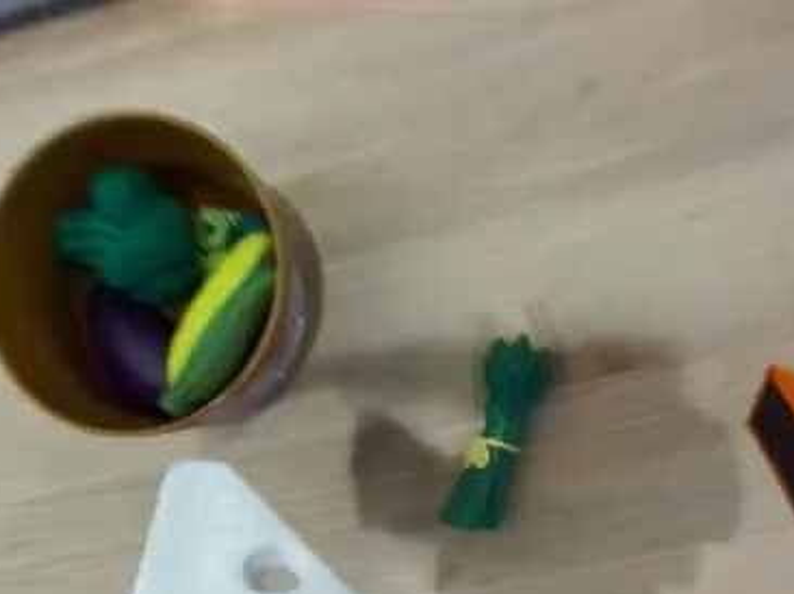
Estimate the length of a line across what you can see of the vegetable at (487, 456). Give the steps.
Actual size ≈ 10.2 cm
Edges: (464, 528), (528, 337)
Size in pixels = √((528 − 464)² + (528 − 337)²) = 201 px
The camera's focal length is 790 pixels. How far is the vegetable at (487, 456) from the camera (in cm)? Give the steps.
Distance = focal length × actual size ÷ size in pixels = 790 × 10.2 ÷ 201 = 40.1 cm
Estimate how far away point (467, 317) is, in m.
0.427
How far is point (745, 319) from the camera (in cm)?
40.9
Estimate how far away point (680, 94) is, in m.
0.428
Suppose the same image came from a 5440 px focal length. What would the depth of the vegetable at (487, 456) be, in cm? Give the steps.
Distance = focal length × actual size ÷ size in pixels = 5440 × 10.2 ÷ 201 = 276.1 cm
